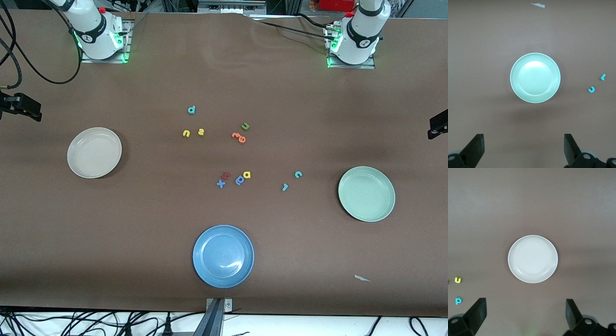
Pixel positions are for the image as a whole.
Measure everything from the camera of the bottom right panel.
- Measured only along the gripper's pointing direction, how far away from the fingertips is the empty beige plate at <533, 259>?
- 397mm.
